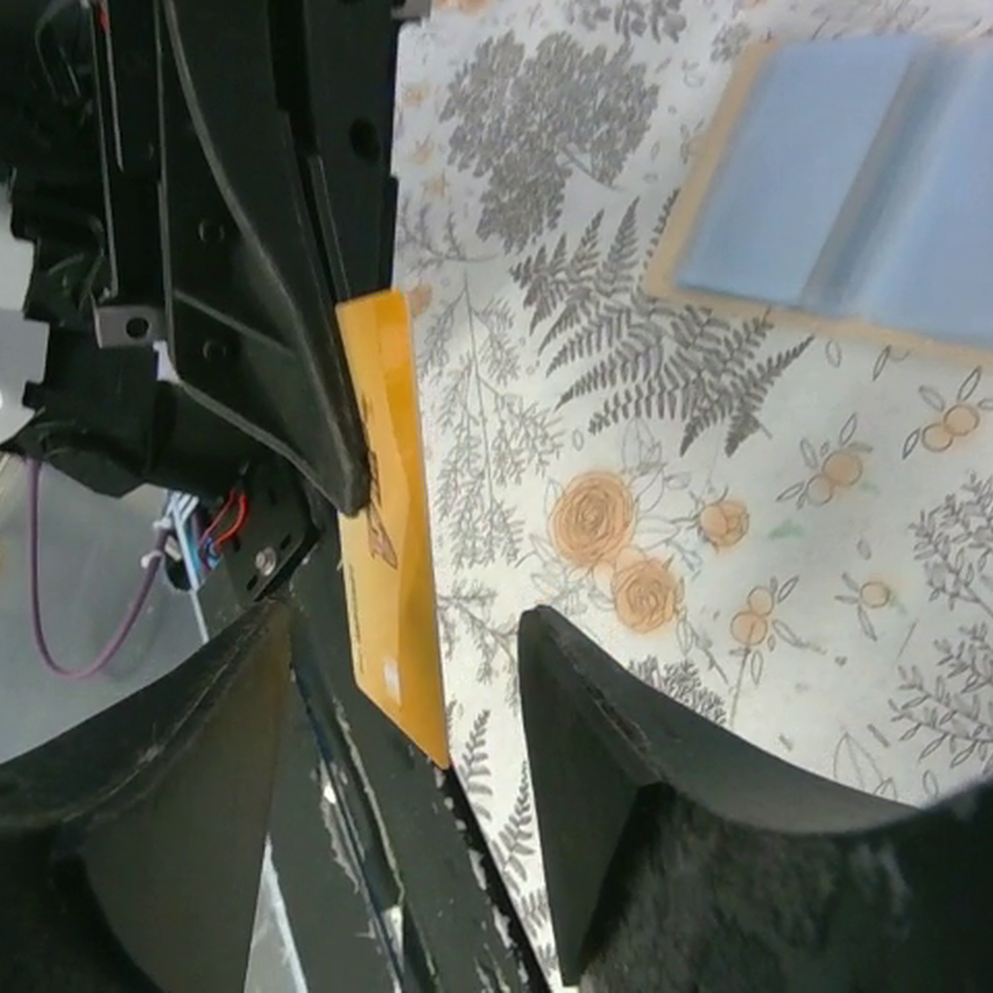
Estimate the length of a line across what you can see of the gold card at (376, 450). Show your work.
Actual size ≈ 8.2 cm
Opposite edges: (363, 298), (402, 729)
Size in the image = √((402 - 363)² + (729 - 298)²) = 433 px
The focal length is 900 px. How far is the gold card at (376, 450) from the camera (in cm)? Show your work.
Distance = focal length × actual size / size in the image = 900 × 8.2 / 433 = 17.0 cm
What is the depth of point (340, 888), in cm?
40.9
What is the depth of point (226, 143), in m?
0.183
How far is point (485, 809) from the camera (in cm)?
36.6
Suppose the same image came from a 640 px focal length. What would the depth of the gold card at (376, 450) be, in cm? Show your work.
Distance = focal length × actual size / size in the image = 640 × 8.2 / 433 = 12.1 cm
